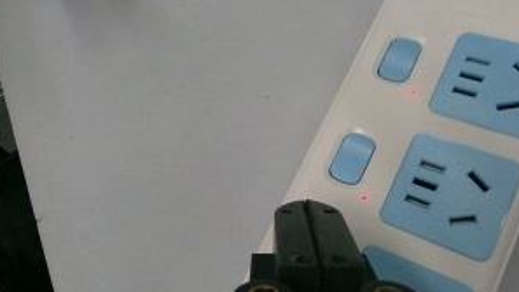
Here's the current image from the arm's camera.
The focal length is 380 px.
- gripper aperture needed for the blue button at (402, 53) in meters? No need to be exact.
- 0.01 meters
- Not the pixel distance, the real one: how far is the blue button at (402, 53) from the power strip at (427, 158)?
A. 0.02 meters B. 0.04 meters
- B
